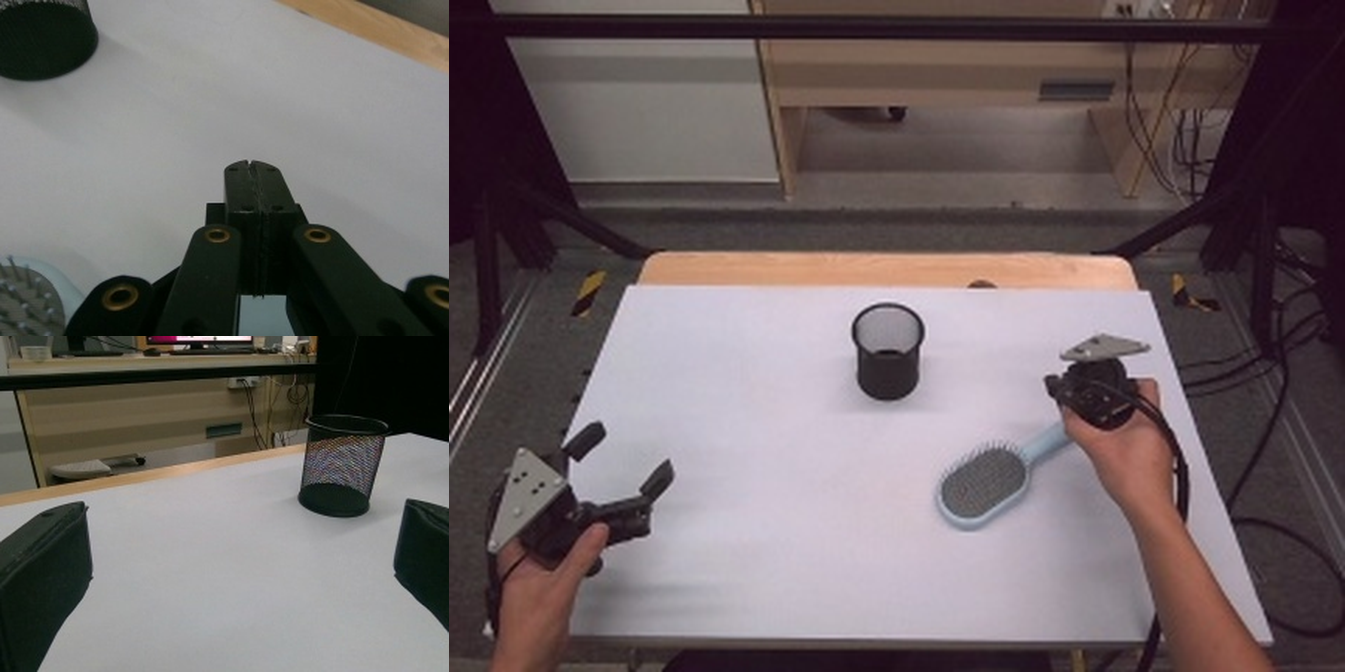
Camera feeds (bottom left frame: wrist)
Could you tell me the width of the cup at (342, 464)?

About 7.7 cm across.

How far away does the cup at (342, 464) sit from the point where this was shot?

Depth: 33.6 cm.

